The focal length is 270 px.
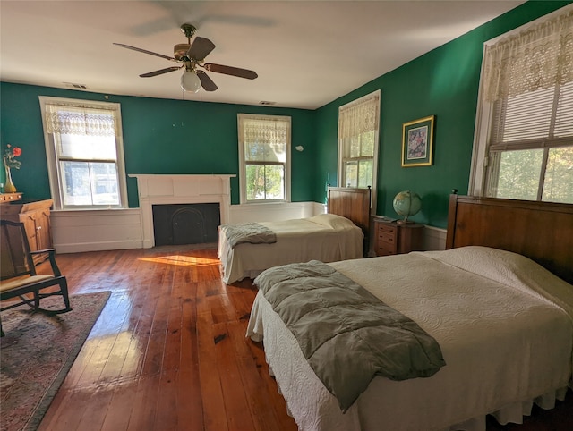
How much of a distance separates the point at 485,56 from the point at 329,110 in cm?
289

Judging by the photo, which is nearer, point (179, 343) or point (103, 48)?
point (179, 343)

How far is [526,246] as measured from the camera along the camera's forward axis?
6.62 feet

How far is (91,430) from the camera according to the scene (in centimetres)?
142

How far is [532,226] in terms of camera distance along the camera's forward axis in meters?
1.98

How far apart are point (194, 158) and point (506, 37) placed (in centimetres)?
456

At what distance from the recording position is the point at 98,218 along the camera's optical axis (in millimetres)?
4637

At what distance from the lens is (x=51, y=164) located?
434 cm

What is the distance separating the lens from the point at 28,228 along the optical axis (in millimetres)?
3645

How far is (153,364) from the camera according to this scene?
192 centimetres

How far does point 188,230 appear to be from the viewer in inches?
204

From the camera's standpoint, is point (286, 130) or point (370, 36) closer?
point (370, 36)

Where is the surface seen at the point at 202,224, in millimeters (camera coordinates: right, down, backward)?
(-1628, 183, -5262)

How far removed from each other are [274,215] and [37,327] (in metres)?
3.96

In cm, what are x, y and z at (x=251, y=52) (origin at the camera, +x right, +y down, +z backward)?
(-39, -178, -295)

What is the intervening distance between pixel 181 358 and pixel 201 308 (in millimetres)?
732

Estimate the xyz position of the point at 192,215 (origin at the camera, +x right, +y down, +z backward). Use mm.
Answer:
(-1809, 9, -5180)

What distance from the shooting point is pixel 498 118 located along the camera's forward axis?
93.8 inches

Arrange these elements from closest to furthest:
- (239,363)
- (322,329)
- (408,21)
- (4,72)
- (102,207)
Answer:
(322,329) → (239,363) → (408,21) → (4,72) → (102,207)

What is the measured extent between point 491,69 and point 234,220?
4.40 meters

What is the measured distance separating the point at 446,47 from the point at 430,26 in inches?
18.4

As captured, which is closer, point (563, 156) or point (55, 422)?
point (55, 422)

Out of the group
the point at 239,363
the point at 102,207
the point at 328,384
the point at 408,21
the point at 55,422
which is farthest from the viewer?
the point at 102,207
